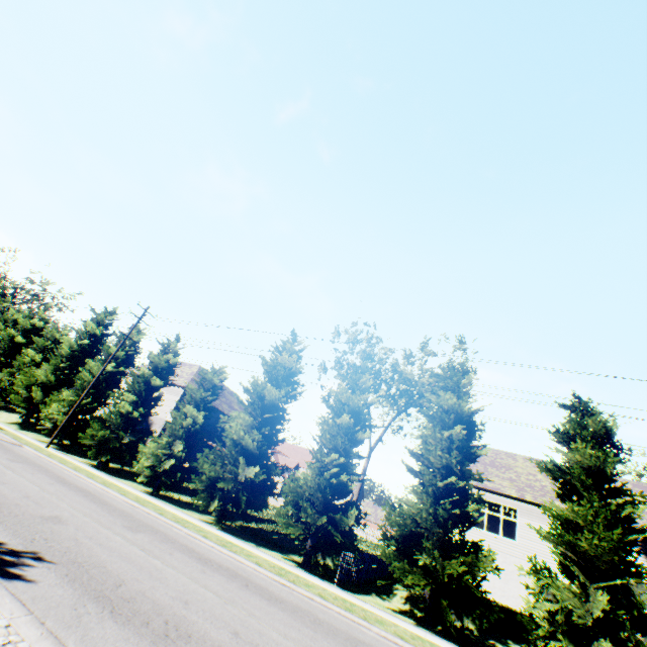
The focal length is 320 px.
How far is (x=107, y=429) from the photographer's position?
23812 millimetres

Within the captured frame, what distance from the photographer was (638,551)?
1263cm

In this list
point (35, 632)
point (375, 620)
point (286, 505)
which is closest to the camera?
point (35, 632)

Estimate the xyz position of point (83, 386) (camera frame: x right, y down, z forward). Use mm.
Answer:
(-19633, 5167, 26453)

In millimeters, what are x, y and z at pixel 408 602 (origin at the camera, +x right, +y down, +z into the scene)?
(3837, 12510, 14531)

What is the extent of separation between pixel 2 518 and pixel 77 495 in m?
5.61

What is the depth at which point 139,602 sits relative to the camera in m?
5.87

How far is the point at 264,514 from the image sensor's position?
2455cm

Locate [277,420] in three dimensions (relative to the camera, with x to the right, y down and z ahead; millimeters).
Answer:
(-2902, 6090, 20406)

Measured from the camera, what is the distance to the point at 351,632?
347 inches

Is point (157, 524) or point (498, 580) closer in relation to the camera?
point (157, 524)

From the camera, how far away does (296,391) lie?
20547 millimetres

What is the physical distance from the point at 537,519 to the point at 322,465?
15.5 meters

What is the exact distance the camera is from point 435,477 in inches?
608

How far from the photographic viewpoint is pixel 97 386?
2638cm

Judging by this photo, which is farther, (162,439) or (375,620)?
(162,439)

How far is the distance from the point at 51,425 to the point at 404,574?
25883 millimetres

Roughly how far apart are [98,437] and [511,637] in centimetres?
2497

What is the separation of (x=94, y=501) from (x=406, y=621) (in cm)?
1255

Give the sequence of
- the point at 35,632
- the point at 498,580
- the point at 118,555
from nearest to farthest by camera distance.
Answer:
the point at 35,632 → the point at 118,555 → the point at 498,580

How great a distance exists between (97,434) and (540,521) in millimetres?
29856

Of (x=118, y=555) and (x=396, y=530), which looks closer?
(x=118, y=555)

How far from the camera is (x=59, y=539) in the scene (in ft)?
24.0
